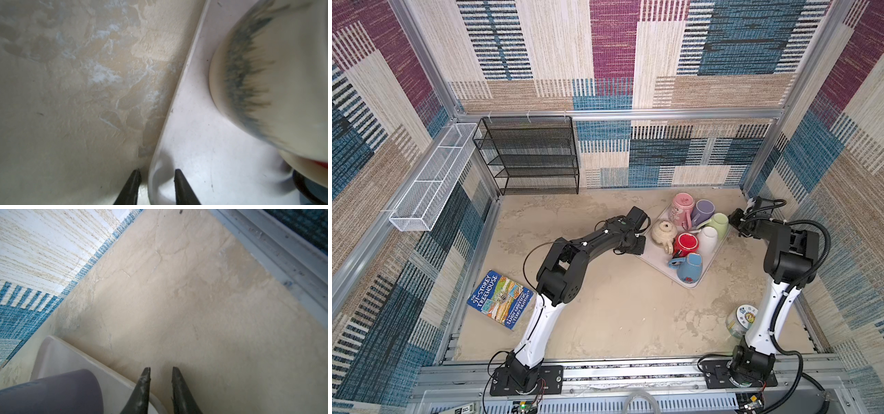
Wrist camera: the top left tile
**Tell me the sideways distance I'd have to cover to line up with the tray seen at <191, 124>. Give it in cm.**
3 centimetres to the right.

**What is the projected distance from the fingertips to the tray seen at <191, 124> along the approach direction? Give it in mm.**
Looks like 21 millimetres.

